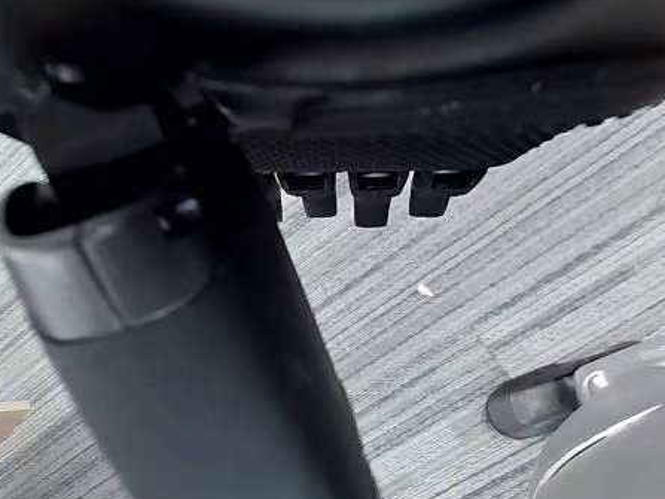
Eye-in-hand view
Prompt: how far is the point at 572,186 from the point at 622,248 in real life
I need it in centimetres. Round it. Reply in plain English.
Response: The distance from the point at 622,248 to the point at 572,186 is 9 cm.

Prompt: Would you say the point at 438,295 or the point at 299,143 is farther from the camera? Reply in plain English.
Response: Of the point at 438,295 and the point at 299,143, the one farther from the camera is the point at 438,295.

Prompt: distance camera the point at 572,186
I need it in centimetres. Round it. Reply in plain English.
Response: The camera is separated from the point at 572,186 by 58 cm.

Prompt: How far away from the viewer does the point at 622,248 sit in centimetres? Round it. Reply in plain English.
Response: The point at 622,248 sits 55 cm from the camera.

